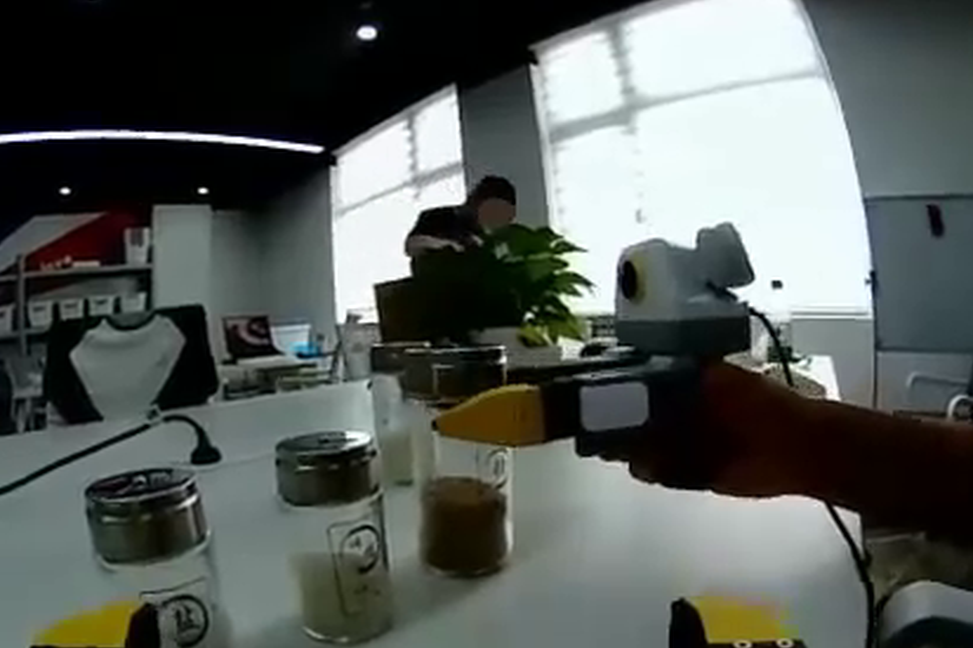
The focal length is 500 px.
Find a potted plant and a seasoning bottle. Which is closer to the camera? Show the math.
Potted plant: pixel (505, 288), depth ≈ 94.9 cm
Seasoning bottle: pixel (326, 470), depth ≈ 19.2 cm
Depths: 19.2 < 94.9
Closer: seasoning bottle
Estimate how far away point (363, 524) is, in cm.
19.8
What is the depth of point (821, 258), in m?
1.59
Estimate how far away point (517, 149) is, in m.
2.69
